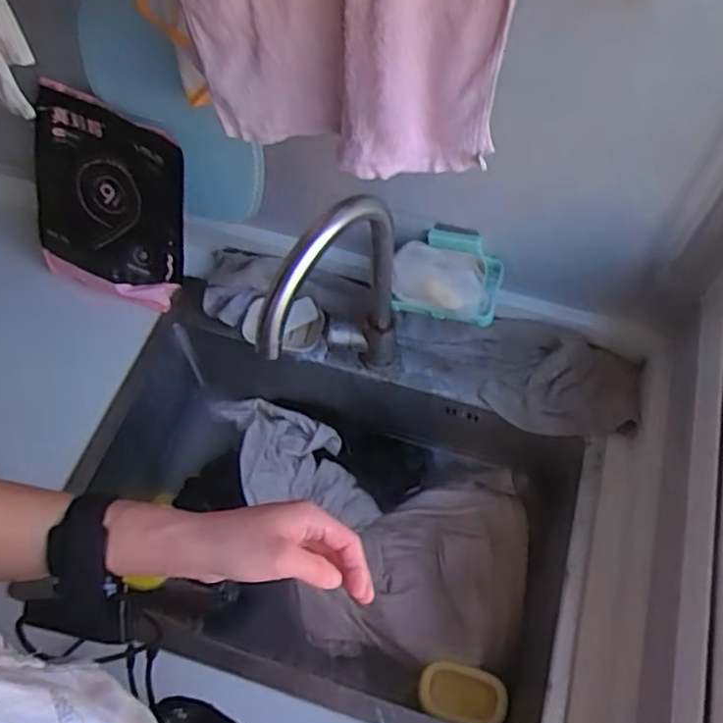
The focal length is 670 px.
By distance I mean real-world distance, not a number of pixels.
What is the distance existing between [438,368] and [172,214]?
1.269 feet

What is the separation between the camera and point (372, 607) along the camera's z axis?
855mm

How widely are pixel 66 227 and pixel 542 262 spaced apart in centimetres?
59.3

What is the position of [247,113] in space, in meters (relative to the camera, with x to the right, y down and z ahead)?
(-0.095, -0.207, 0.559)

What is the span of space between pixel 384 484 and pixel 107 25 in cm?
64.3

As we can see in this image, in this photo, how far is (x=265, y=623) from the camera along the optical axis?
85.8 centimetres

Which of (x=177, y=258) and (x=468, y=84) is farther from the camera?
(x=177, y=258)

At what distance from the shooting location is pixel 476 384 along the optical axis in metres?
0.846

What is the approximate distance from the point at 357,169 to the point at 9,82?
325 millimetres

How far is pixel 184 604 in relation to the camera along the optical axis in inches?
33.79

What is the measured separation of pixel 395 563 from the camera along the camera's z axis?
2.902ft

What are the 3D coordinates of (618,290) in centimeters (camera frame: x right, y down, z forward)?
(29.9, -8.2, 77.0)

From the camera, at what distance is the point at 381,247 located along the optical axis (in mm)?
645

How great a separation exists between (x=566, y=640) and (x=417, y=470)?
0.308 meters

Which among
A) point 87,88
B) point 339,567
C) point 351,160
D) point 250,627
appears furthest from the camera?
point 250,627

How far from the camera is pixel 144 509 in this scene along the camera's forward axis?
45.1cm

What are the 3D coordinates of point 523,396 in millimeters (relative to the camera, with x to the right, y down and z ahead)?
(201, 44, 826)

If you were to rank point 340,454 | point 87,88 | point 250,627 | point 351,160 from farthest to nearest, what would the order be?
point 340,454
point 250,627
point 87,88
point 351,160

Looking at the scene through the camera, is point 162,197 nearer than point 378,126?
No

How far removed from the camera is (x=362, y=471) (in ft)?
3.125

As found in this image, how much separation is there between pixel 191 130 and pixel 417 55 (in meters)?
0.408

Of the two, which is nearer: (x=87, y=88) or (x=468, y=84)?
(x=468, y=84)

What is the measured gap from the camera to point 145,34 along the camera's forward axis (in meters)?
0.675
